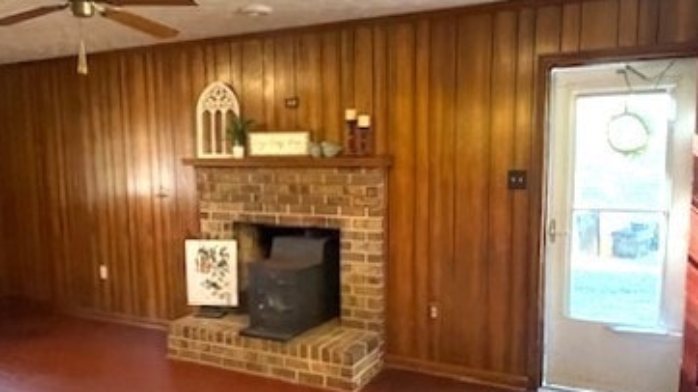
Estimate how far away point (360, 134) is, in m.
3.918
